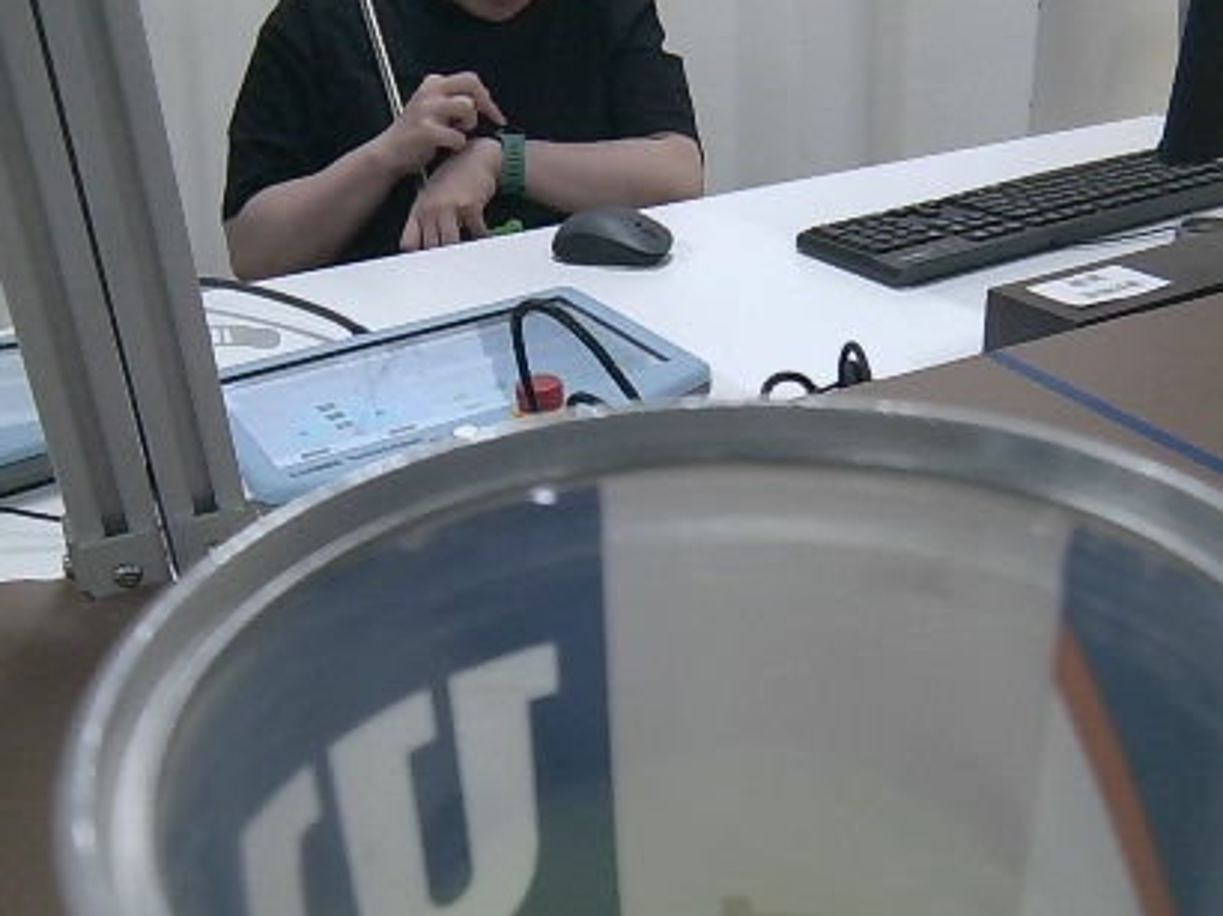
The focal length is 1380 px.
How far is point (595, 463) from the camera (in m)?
0.16
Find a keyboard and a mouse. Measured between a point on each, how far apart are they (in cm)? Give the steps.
Keyboard: pixel (1012, 219), depth ≈ 118.2 cm
Mouse: pixel (601, 234), depth ≈ 118.3 cm
Offset across the image ≈ 35.1 cm
Depth offset = 118.3 - 118.2 = 0.1 cm
Straight-line distance = √(offset across the image² + depth offset²) = √(35.1² + 0.1²) = 35.1 cm
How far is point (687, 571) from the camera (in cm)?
16.8
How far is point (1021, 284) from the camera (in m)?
0.89
